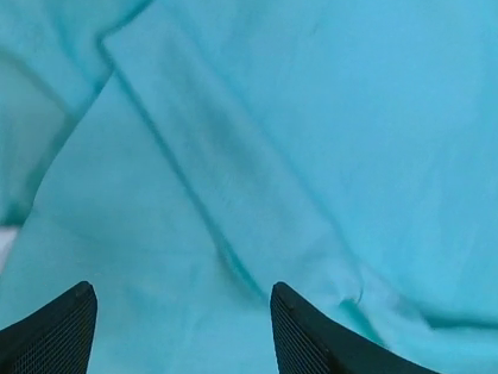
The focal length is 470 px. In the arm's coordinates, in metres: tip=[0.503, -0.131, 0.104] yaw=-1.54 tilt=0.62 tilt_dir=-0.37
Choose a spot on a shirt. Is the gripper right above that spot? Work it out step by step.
Shirt: pixel (352, 120)
Where the gripper would land: (141, 222)
Offset right in the image: about 0.108 m
Offset up in the image: about 0.045 m
Image right, in the arm's axes = (cos(yaw), sin(yaw)) = (cos(-1.54), sin(-1.54)) = (0.031, -1.000)
Image up, in the arm's axes = (-sin(yaw), cos(yaw)) = (1.000, 0.031)
Move = offset right * image right + offset up * image up = 0.108 * (0.031, -1.000) + 0.045 * (1.000, 0.031) = (0.048, -0.107) m
Target = tip + move = (0.503, -0.131) + (0.048, -0.107) = (0.551, -0.238) m
Distance to move = sqrt(0.048^2 + (-0.107)^2) = 0.117 m
Lined up (within 0.02 m)? 0.117 >= 0.02, so no
